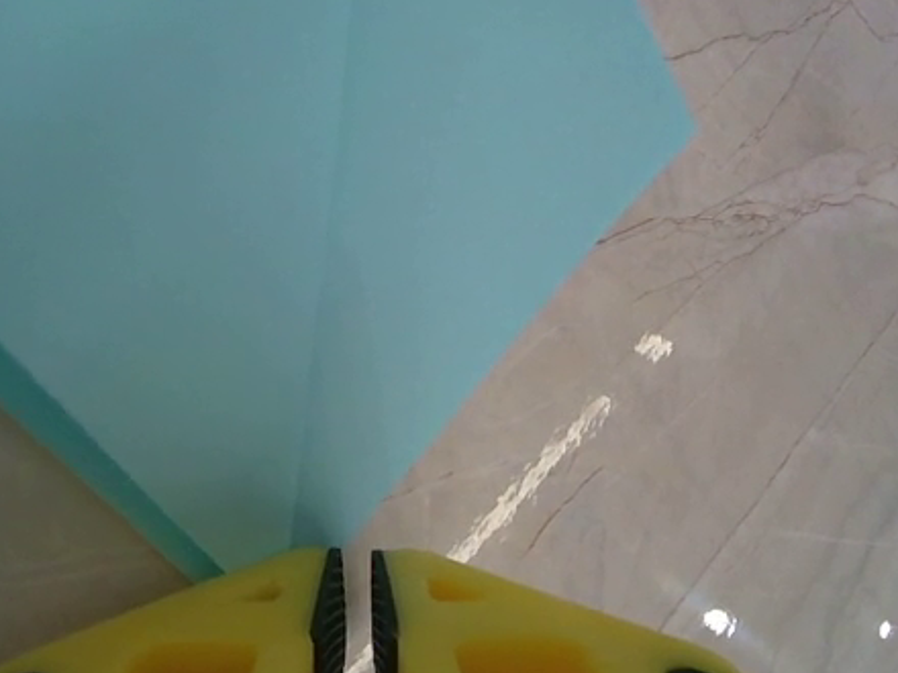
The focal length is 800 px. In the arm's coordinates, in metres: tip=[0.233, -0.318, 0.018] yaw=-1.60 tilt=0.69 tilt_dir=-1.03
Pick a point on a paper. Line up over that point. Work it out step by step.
Paper: pixel (221, 115)
Going straight down, the gripper lands at: (343, 581)
Offset right in the picture: about -0.016 m
Offset up in the picture: about 0.054 m
Picture right, in the arm's axes = (cos(yaw), sin(yaw)) = (cos(-1.60), sin(-1.60)) = (-0.029, -1.000)
Picture up, in the arm's axes = (-sin(yaw), cos(yaw)) = (1.000, -0.029)
Move = offset right * picture right + offset up * picture up = -0.016 * (-0.029, -1.000) + 0.054 * (1.000, -0.029) = (0.054, 0.014) m
Goal = tip + move = (0.233, -0.318) + (0.054, 0.014) = (0.287, -0.304) m
Length of the move = sqrt(0.054^2 + 0.014^2) = 0.056 m
Already lined up (within 0.02 m)? 0.056 >= 0.02, so no
